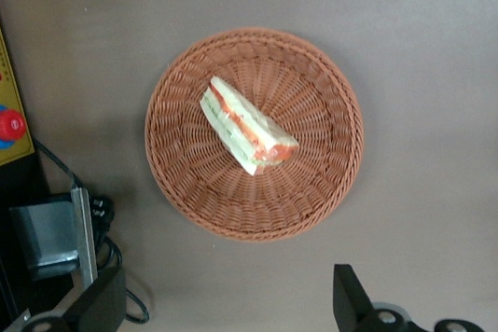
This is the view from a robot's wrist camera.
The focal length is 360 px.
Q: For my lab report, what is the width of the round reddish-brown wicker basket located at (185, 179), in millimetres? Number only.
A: 290
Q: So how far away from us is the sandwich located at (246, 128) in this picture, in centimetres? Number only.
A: 44.5
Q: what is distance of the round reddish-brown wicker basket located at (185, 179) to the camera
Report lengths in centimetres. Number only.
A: 51.1
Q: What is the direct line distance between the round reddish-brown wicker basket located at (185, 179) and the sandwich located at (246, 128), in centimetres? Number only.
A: 13.6
